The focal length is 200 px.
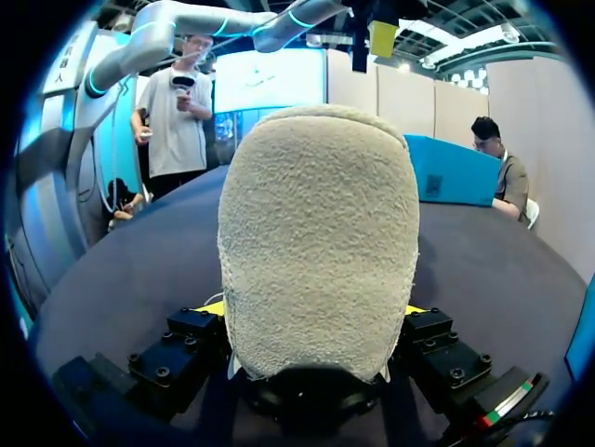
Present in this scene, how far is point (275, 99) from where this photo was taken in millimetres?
1507

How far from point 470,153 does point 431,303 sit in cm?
40.7

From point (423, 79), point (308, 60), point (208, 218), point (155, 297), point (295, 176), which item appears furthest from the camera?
point (423, 79)

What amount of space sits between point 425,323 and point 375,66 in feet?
8.255

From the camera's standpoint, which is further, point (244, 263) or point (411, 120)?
point (411, 120)

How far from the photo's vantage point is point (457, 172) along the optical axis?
34.1 cm

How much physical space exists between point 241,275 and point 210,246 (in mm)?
183

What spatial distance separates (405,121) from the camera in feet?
6.140

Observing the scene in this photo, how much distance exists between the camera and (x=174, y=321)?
6.3 centimetres

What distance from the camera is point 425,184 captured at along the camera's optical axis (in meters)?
0.356

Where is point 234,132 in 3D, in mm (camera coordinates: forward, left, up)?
(1865, 840, 1064)

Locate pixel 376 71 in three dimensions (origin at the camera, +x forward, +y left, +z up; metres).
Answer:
(1.607, -0.745, 1.799)

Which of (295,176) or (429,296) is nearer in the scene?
(295,176)

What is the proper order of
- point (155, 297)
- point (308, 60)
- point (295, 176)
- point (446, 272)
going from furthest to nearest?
point (308, 60)
point (446, 272)
point (155, 297)
point (295, 176)

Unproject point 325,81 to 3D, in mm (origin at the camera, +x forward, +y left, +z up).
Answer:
(1456, -141, 1381)

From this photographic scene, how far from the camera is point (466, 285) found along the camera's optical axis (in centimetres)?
14.7

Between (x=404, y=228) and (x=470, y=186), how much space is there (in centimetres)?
48.1

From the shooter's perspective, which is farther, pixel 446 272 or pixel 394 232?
pixel 446 272

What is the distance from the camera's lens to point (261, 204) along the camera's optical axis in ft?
0.197

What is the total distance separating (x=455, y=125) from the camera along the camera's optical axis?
1.736 m

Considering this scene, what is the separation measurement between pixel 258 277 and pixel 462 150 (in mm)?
480

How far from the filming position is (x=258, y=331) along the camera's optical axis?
0.060 metres

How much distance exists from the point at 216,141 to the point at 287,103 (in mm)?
942
